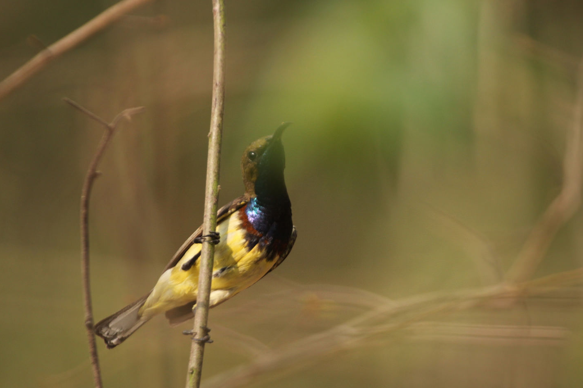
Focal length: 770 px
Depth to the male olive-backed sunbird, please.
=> 28.0 centimetres.
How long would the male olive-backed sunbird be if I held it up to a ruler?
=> 10.2 centimetres.
